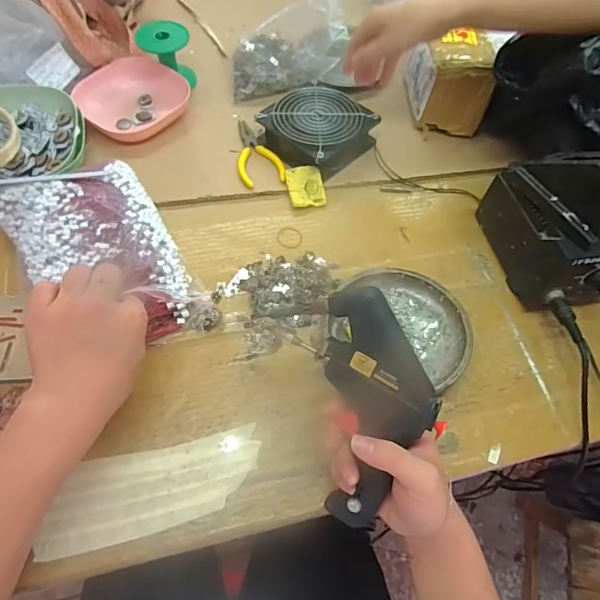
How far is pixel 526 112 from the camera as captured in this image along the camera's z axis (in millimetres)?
533

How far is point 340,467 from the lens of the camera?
33.5 cm

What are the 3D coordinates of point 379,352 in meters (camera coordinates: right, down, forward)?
(0.057, 0.038, 0.310)

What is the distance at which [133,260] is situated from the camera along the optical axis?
17.04 inches

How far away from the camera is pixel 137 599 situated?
511 millimetres

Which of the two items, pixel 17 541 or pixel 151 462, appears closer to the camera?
pixel 17 541

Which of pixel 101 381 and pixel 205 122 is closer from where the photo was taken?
pixel 101 381

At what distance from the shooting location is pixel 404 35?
470 millimetres

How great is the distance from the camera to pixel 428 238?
20.52 inches

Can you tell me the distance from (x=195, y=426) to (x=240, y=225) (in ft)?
0.785

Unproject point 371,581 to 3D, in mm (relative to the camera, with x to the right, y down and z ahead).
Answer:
(95, 371, 571)

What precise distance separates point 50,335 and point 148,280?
4.80 inches

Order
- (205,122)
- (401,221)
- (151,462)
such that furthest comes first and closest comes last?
(205,122) → (401,221) → (151,462)

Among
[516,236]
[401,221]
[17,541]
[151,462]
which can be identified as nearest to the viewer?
[17,541]

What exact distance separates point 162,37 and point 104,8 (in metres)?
0.128

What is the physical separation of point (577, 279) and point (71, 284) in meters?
0.473

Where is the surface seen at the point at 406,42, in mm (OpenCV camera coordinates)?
(116, -282, 474)

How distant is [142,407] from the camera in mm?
403

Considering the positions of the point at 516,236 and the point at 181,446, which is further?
the point at 516,236

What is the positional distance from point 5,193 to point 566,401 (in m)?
0.613

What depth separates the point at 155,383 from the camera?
0.416 meters

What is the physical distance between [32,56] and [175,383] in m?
0.472

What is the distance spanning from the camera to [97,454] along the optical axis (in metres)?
0.381
